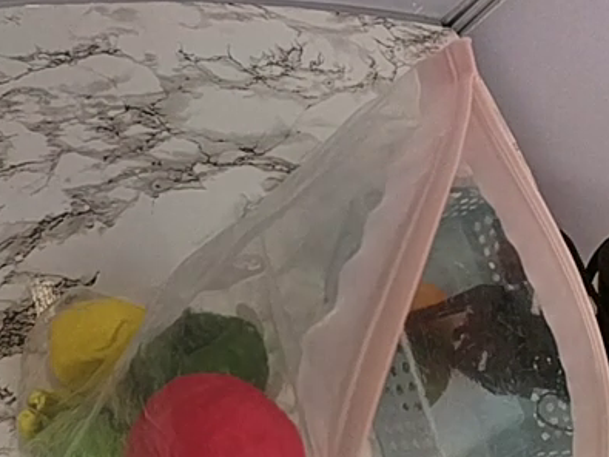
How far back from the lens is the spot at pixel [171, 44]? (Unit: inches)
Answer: 18.9 in
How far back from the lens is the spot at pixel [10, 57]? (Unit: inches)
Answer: 15.5 in
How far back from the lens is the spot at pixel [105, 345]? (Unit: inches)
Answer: 11.8 in
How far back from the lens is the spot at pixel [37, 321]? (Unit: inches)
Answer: 12.8 in
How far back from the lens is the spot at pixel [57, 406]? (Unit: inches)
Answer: 11.1 in
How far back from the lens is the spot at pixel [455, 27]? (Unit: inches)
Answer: 30.2 in
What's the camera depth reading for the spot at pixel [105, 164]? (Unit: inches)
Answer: 15.7 in
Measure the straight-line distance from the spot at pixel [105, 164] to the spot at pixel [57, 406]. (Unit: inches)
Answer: 7.8 in
